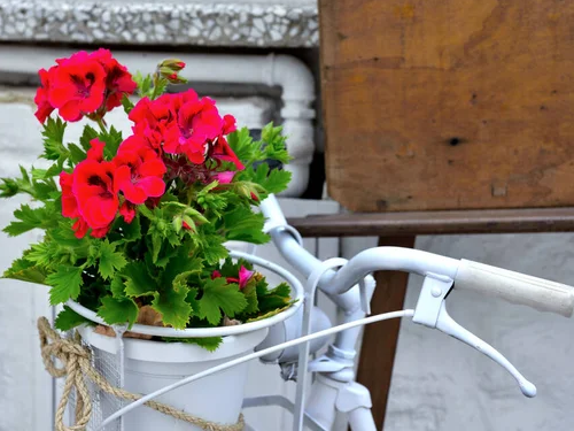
[INFO] depth reading for the brake lever (inches): 43.4
[INFO] measured depth of the white handlebar grip (inches): 42.2
[INFO] the green foliage seen at (x=154, y=232) camera range (inches): 44.2
[INFO] camera depth of the bicycle handlebar seen at (x=426, y=264) (inches): 44.4
[INFO] the spot at (x=255, y=235) depth (from camera) (inches): 49.4
[INFO] depth at the spot at (x=195, y=154) (inches): 43.6
[INFO] depth of the spot at (x=78, y=329) (inches): 47.5
[INFO] the spot at (x=160, y=278) camera distance (inches): 45.8
